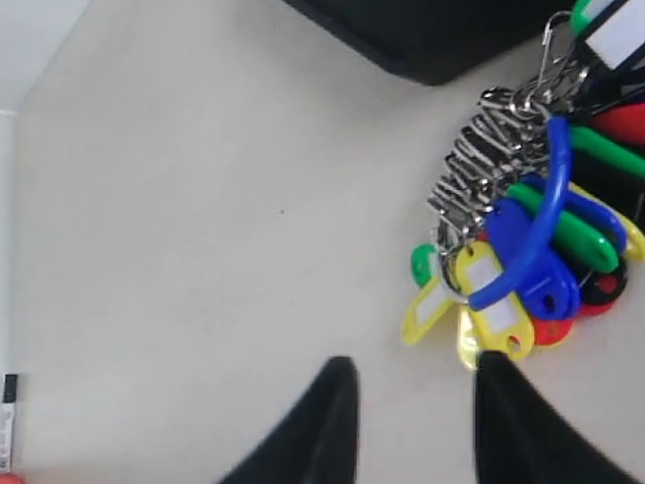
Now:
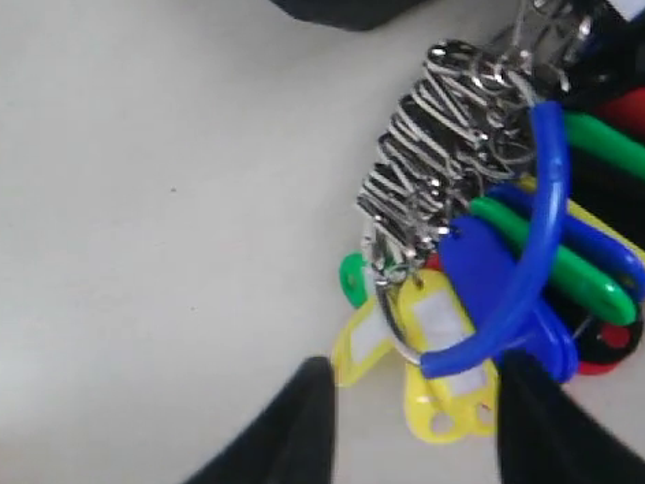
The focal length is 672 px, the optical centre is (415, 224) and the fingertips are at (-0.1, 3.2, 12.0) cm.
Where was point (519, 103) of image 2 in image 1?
[543, 125]
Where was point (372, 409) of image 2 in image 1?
[430, 368]
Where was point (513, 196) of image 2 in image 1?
[535, 181]
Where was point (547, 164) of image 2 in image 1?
[556, 155]
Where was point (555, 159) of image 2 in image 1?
[561, 151]
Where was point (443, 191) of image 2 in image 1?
[490, 188]
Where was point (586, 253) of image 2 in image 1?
[584, 216]
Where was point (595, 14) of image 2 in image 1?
[590, 65]
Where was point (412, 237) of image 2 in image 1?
[466, 221]
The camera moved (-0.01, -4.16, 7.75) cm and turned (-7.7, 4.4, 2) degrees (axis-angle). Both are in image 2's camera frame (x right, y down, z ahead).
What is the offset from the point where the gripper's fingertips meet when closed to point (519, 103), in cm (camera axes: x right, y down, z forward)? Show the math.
Match in image 1: (543, 125)
Lens distortion: small
Without the rotation = (543, 125) rotated by (7.7, -4.4, -2) degrees = (488, 28)
Disparity in y = 28 - 103 = -75 px
Pixels from centre = 28 - 224 = -196 px
Depth = (focal length · move down - pixels from centre · move ahead) / disparity = (672 · (-4.16) - (-196) · 7.75) / (-75) = (-2795.52 - (-1519)) / (-75) = -1276.52 / (-75) = 17.0 cm
Right of the camera = (x - centre x) · depth / focal length = (519 - 415) · 17.0 / 672 = 2.6 cm
Down from the camera = (y - centre y) · depth / focal length = (103 - 224) · 17.0 / 672 = -3.1 cm
From the fingertips = (right, down, depth) - fingertips = (2.6, -3.1, 17.0) - (-0.1, 3.2, 12.0) = (2.7, -6.3, 5.0) cm
Would closing now pinch that exact spot? no
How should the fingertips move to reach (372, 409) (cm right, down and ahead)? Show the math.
Match in image 1: (430, 368)
Lens distortion: small
Without the rotation = (430, 368) rotated by (7.7, -4.4, -2) degrees = (382, 276)
Disparity in y = 276 - 409 = -133 px
Pixels from centre = 276 - 224 = 52 px
Depth = (focal length · move down - pixels from centre · move ahead) / disparity = (672 · (-4.16) - 52 · 7.75) / (-133) = (-2795.52 - 403) / (-133) = -3198.52 / (-133) = 24.0 cm
Right of the camera = (x - centre x) · depth / focal length = (372 - 415) · 24.0 / 672 = -1.5 cm
Down from the camera = (y - centre y) · depth / focal length = (409 - 224) · 24.0 / 672 = 6.6 cm
From the fingertips = (right, down, depth) - fingertips = (-1.5, 6.6, 24.0) - (-0.1, 3.2, 12.0) = (-1.4, 3.4, 12.0) cm
Would closing now pinch that exact spot? no
